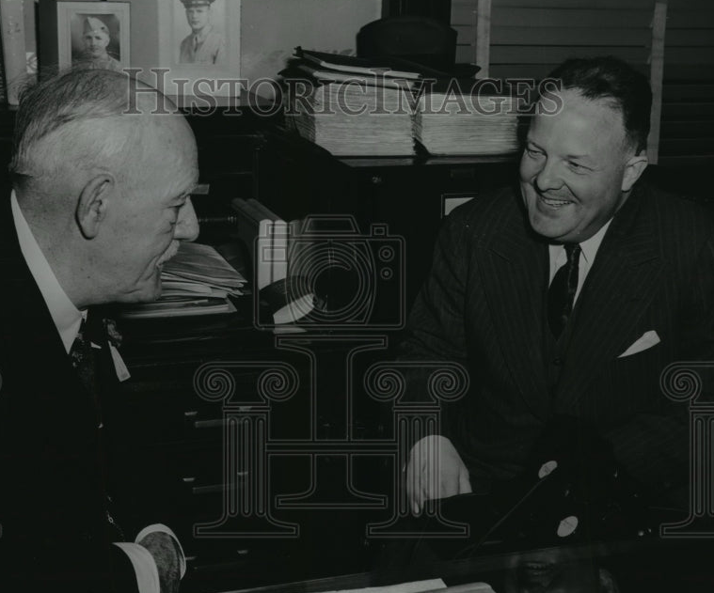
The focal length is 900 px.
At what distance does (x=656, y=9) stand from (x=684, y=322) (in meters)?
1.17

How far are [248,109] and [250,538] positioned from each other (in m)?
1.21

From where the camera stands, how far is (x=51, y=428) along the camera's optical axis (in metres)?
1.68

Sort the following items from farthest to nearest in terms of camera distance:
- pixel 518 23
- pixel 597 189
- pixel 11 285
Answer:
1. pixel 518 23
2. pixel 597 189
3. pixel 11 285

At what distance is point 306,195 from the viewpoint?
242 cm

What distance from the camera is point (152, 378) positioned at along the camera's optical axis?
7.36 ft

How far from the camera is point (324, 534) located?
242cm

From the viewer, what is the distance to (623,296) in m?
2.10

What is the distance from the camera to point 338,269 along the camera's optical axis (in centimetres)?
230

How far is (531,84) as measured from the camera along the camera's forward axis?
267 cm

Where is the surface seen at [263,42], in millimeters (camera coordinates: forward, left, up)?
(2595, 269, 733)

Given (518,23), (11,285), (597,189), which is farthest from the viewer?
(518,23)

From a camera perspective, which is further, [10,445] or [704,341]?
[704,341]

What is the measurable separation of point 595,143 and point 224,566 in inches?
57.1

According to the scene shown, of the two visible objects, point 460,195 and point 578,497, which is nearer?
point 578,497

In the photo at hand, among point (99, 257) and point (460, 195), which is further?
point (460, 195)

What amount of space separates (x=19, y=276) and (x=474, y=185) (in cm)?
115

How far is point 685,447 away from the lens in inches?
81.1

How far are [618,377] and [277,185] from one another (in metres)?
1.07

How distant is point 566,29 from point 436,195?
87 cm

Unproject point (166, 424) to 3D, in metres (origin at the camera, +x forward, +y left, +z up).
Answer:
(2.28, 0.49, -0.33)

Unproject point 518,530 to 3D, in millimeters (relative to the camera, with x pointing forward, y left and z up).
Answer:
(1607, -289, -418)

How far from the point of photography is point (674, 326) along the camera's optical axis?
213 centimetres
